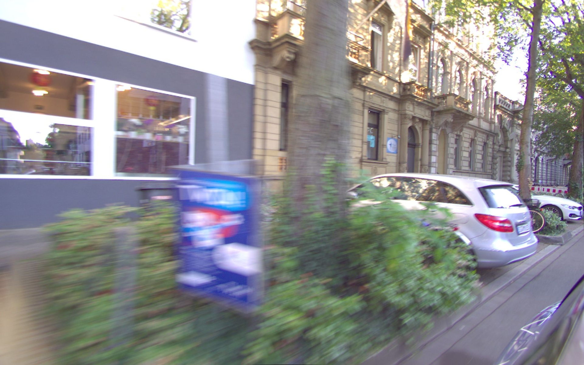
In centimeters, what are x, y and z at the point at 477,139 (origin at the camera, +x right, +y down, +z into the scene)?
(1323, -266, 2104)

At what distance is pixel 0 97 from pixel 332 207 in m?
11.1

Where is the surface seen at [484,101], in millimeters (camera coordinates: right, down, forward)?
(13832, -5295, 21314)

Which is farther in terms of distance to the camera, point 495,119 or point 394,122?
point 495,119

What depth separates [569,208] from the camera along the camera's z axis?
1126 centimetres

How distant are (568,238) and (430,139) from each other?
9.37 meters

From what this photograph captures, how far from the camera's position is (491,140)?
74.2 ft

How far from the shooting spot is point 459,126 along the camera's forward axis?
17.7 m

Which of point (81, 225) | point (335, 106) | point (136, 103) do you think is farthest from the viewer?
point (136, 103)

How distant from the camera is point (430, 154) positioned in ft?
54.1

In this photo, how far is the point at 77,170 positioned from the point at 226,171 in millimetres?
6153

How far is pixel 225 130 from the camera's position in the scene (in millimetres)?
2109

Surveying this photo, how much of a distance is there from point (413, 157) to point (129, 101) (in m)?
13.4

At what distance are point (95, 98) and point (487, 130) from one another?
78.5ft

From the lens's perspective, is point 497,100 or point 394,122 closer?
point 394,122

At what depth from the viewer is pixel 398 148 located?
14.7 metres

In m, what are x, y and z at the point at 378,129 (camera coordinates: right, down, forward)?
(4.18, -2.22, 14.02)

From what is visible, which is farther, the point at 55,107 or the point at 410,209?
the point at 55,107

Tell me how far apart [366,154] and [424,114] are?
495 cm

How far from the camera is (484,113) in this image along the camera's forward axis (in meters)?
21.3

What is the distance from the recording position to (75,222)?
11.3 ft

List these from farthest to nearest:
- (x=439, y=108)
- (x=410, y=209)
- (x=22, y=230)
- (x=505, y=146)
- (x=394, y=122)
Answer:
(x=505, y=146), (x=439, y=108), (x=394, y=122), (x=22, y=230), (x=410, y=209)

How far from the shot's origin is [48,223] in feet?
12.6
